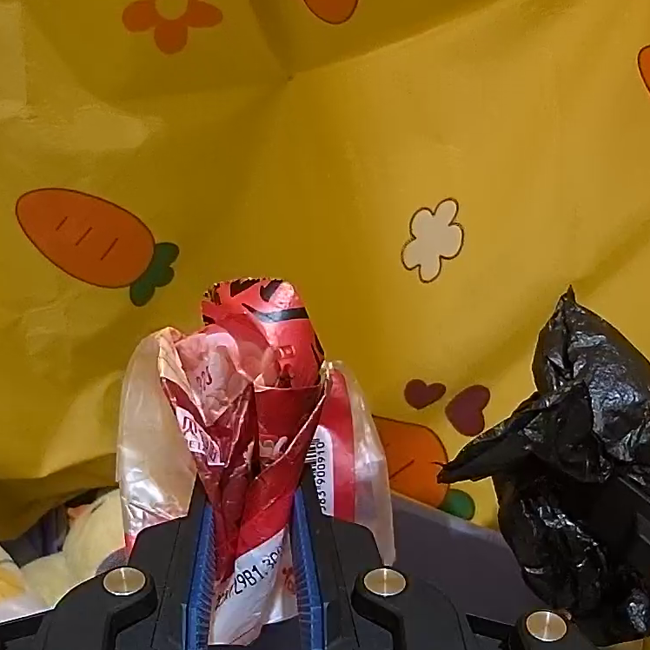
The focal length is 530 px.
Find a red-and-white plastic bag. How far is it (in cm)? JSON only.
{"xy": [228, 405], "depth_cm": 10.5}
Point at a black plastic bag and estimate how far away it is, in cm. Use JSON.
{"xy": [591, 424], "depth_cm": 12.2}
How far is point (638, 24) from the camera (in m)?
0.27
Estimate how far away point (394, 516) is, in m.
0.38
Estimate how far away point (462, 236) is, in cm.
39.9
